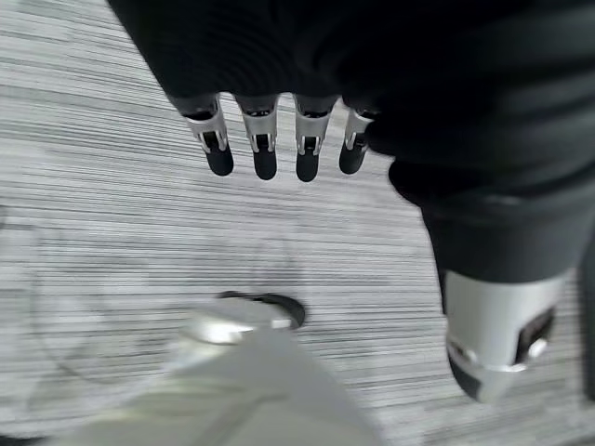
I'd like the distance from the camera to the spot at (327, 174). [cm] about 67.2 centimetres
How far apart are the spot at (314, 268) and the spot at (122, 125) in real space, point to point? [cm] about 47.0 centimetres
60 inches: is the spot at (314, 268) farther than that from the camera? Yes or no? no
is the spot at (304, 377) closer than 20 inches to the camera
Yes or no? yes
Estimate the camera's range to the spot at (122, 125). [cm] about 55.2 centimetres
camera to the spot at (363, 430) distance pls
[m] about 0.205 metres
